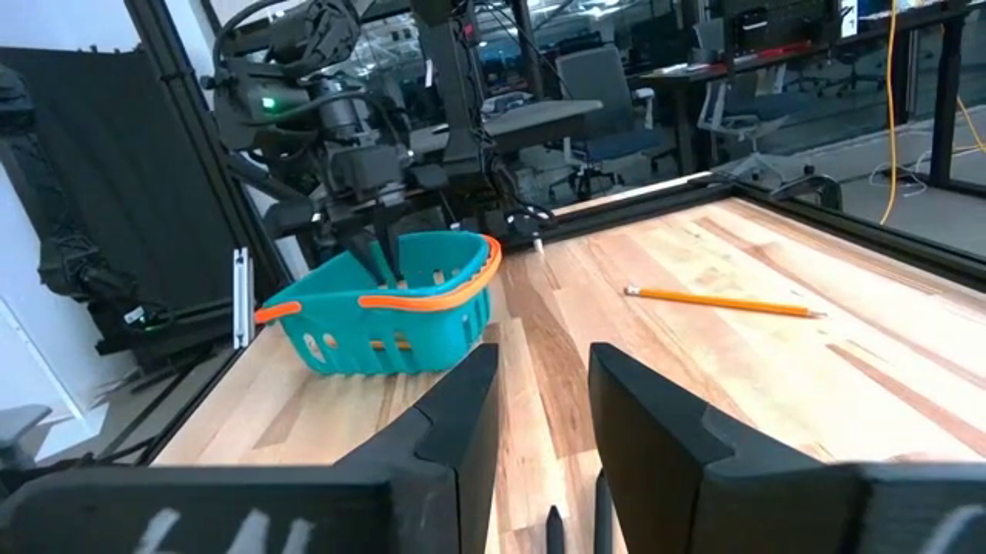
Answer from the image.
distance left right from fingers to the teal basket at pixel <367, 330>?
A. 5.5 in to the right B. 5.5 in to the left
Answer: B
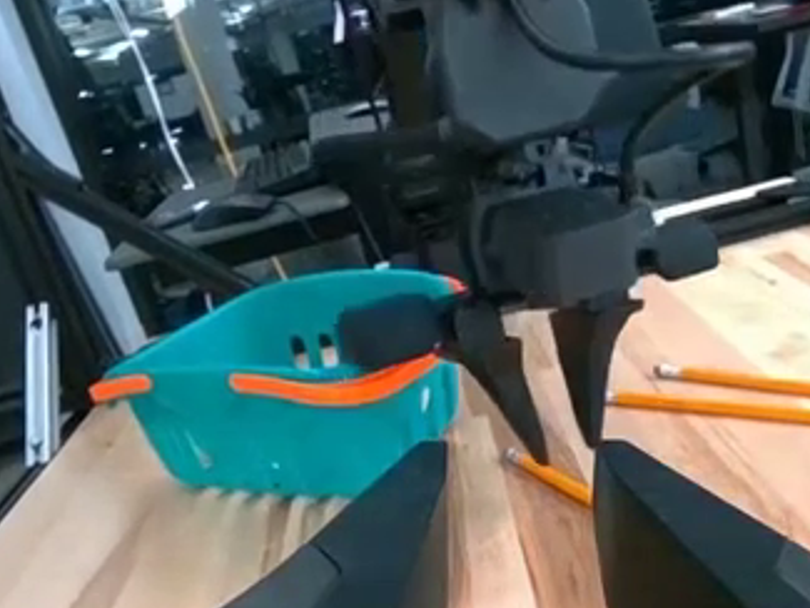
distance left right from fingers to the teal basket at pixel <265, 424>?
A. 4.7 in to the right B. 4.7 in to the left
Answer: B
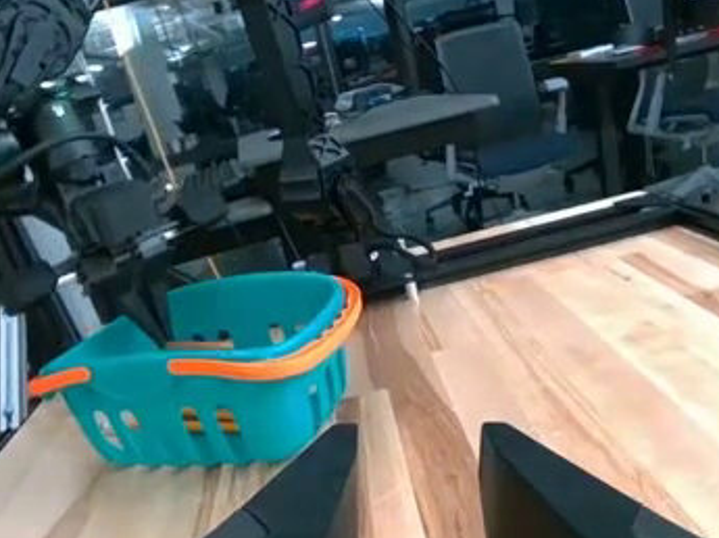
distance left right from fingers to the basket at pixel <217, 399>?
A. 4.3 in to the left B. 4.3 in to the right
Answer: A
